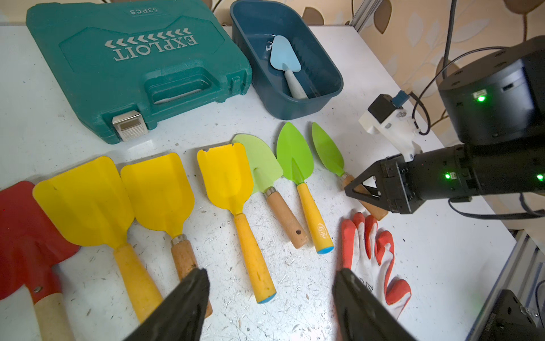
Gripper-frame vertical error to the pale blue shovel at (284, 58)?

104 mm up

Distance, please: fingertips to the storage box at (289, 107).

Approx. 295 mm

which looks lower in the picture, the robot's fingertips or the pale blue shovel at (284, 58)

The robot's fingertips

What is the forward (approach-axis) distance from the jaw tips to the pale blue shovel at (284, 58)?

Approx. 431 mm

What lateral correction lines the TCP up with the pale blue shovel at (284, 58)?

30 mm to the right

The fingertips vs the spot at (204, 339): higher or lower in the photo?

Higher

